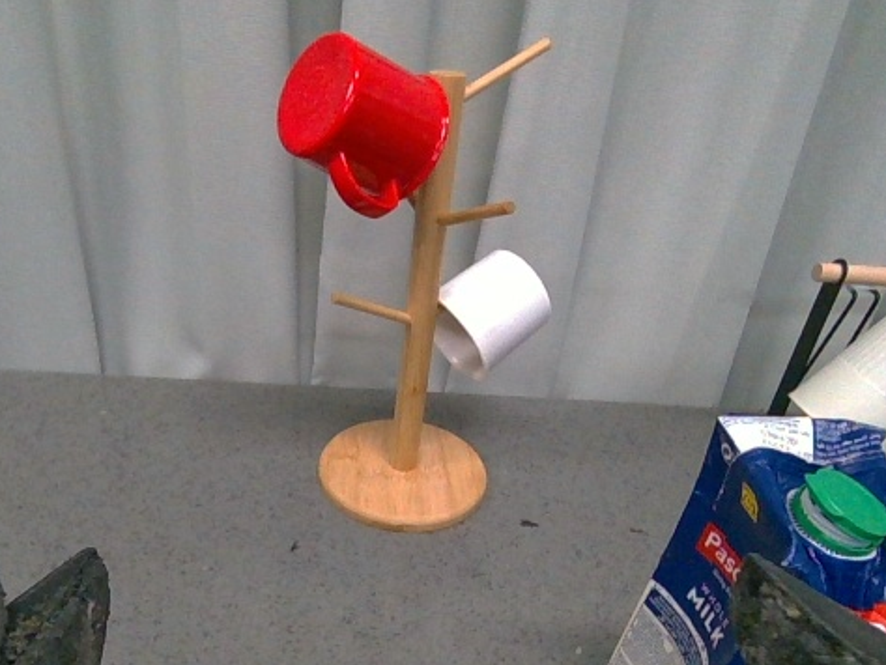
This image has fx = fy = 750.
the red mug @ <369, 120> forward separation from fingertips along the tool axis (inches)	12.8
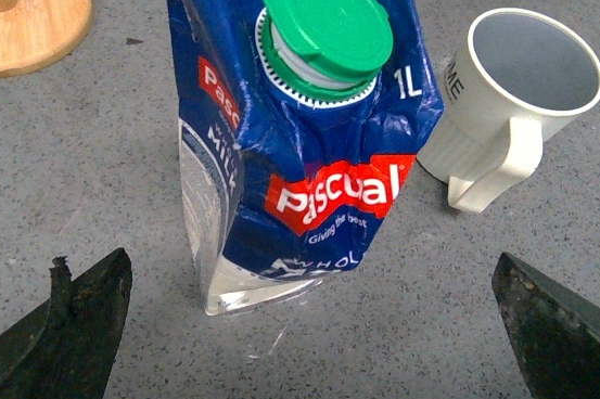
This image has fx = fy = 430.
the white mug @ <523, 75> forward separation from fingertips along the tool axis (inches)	8.4
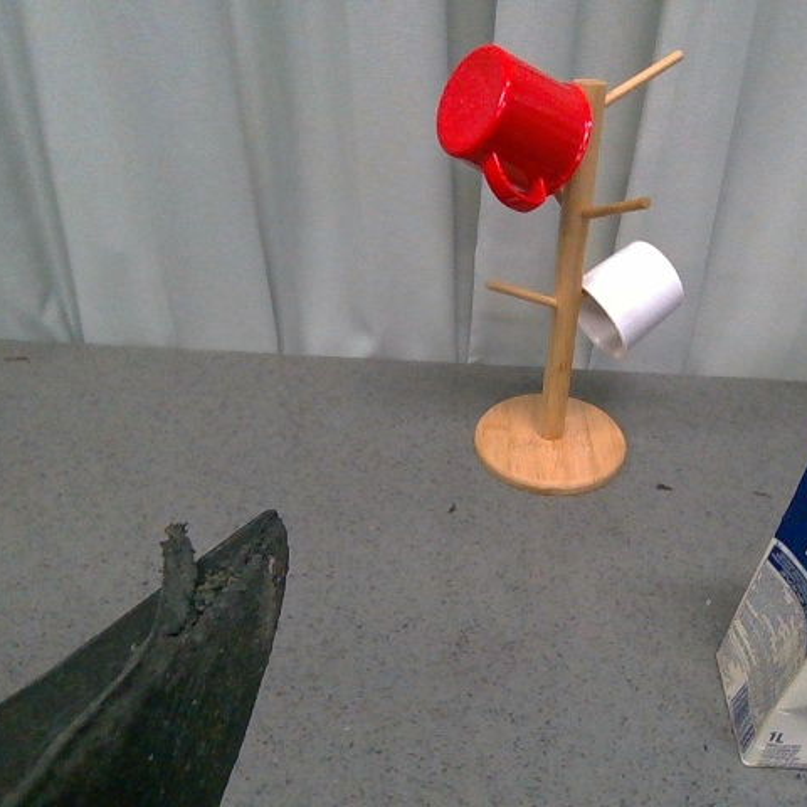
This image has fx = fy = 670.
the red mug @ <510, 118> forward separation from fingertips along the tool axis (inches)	12.7
